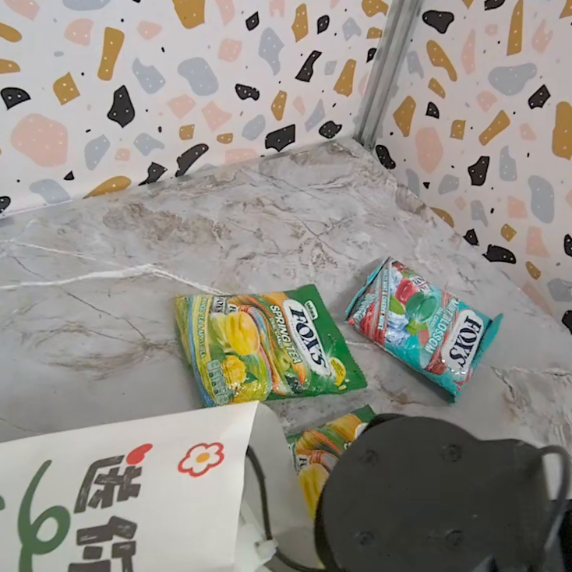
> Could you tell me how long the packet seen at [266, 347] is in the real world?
16.5 cm.
